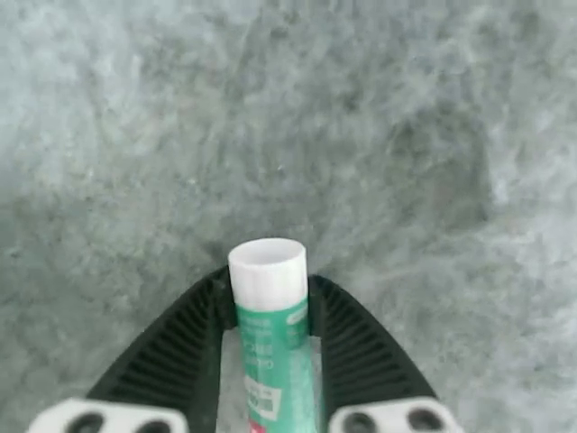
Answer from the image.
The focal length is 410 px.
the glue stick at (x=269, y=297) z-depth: 0.107 m
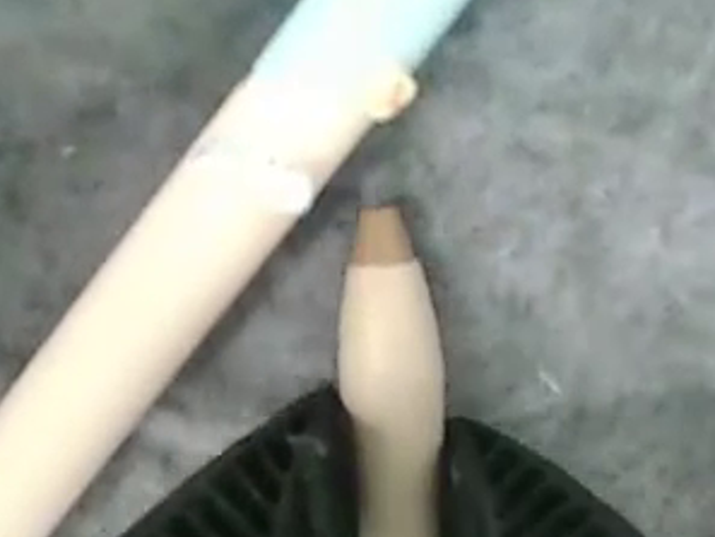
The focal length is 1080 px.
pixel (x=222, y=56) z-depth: 0.110 m
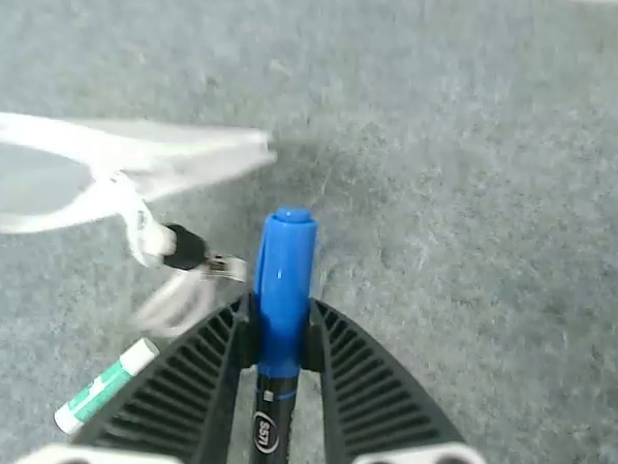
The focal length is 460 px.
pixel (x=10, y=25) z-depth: 0.527 m
